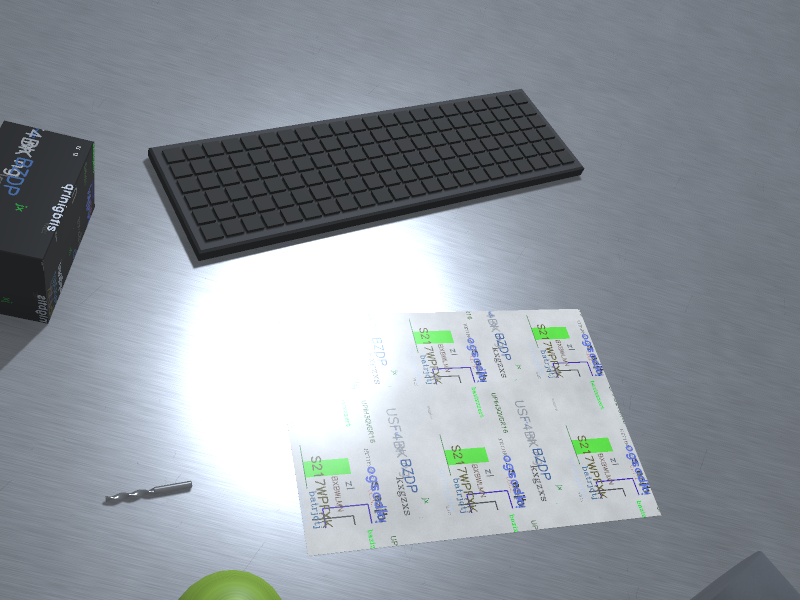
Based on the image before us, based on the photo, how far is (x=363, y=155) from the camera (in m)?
0.88

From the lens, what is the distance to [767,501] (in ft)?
2.54

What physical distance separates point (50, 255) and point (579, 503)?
0.45 m

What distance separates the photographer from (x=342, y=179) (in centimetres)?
85.6

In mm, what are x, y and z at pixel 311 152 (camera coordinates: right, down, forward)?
(-85, -142, 863)

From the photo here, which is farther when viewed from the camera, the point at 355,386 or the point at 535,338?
the point at 535,338

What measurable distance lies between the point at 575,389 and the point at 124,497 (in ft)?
1.28

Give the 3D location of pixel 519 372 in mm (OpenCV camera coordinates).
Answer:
(105, 64, 788)

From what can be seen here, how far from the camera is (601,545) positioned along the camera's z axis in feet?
2.31

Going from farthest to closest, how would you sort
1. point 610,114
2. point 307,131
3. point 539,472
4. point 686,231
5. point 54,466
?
point 610,114 → point 686,231 → point 307,131 → point 539,472 → point 54,466

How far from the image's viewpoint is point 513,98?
99.9 cm

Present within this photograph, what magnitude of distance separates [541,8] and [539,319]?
0.52m

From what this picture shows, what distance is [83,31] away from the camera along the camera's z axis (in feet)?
2.98

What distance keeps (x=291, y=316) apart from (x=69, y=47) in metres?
0.38

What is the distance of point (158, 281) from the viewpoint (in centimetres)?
74.7

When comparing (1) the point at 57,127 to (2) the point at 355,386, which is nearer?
(2) the point at 355,386

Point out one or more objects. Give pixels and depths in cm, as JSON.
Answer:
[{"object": "box", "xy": [41, 215], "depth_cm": 65.8}]

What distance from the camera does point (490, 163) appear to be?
0.92m
